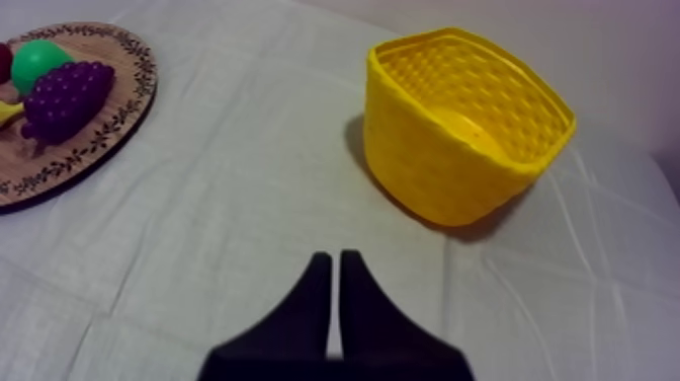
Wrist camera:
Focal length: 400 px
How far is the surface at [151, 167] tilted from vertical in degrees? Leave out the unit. 90
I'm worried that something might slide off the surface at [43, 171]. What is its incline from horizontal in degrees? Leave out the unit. 6
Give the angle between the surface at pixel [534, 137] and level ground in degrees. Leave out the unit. 76
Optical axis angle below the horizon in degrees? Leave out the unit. 48
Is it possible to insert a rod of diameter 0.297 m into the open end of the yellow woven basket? No.
